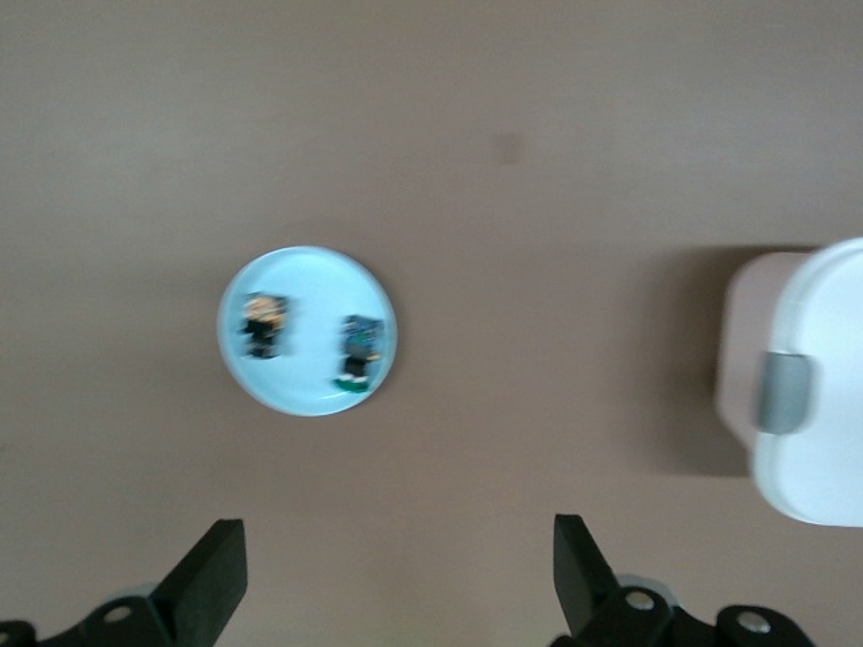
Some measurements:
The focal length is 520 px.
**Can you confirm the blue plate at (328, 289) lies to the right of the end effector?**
No

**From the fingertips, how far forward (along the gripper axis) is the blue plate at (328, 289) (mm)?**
399

